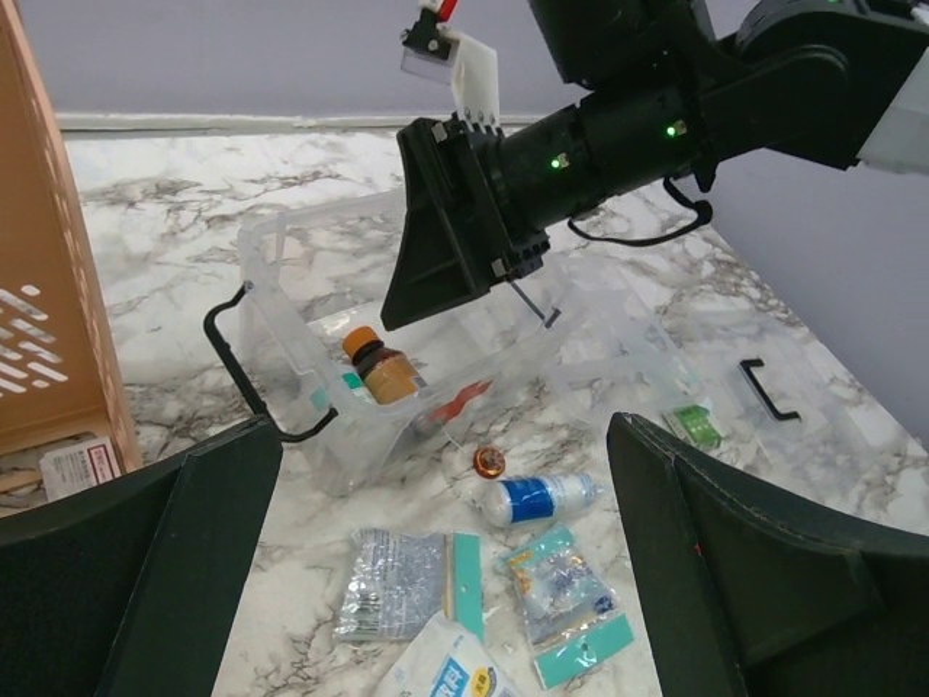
Of the two ends of the x-interval covering the orange cap located at (x=360, y=340) and the small blue-labelled bottle located at (x=537, y=498), which, right or left, is set by the small blue-labelled bottle located at (x=537, y=498)? -> right
Seen from the camera, is the motion left or right when the hand shifts sideways from where the orange cap located at (x=360, y=340) is to where the small blue-labelled bottle located at (x=537, y=498) is? -> right
With y measured upward from the image's bottom edge, which of the orange cap located at (x=360, y=340) or the small blue-labelled bottle located at (x=537, y=498) comes first when sorting by y ascending? -> the small blue-labelled bottle
Printing this photo line by line beginning at the top, would the copper cap located at (x=488, y=463) start printing earlier than the orange cap located at (x=360, y=340)? -> no
